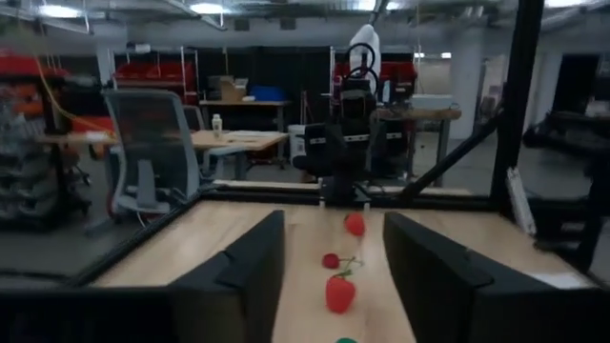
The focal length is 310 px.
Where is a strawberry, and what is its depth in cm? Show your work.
Pixel: (339, 287)
Endpoints: (340, 274), (340, 312)
Apparent span = 312 - 274 = 38 px
True span ≈ 4.6 cm
Distance = focal length * true span / apparent span = 310 * 4.6 / 38 = 37.5 cm
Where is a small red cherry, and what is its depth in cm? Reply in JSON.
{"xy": [331, 261], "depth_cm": 49.1}
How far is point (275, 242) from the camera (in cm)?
8.4
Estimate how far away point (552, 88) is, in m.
4.407
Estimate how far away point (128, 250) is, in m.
0.515
